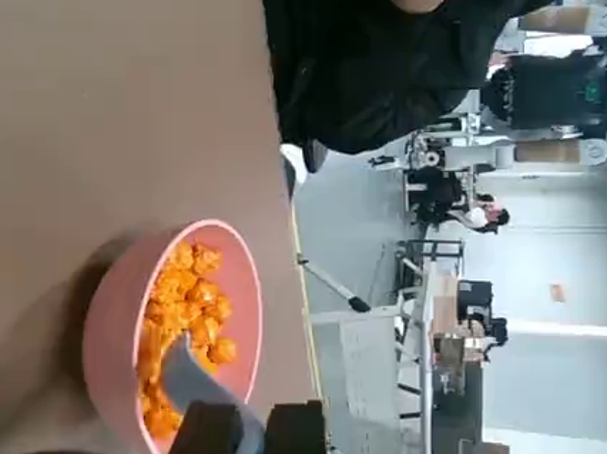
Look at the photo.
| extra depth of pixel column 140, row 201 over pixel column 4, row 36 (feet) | 0.3 |
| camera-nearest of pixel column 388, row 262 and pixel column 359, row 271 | pixel column 359, row 271 |
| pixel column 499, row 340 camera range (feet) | 16.4 |
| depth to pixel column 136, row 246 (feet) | 0.9 |
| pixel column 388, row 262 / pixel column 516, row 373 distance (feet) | 5.8 |
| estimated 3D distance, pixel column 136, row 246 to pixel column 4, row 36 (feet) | 0.4 |
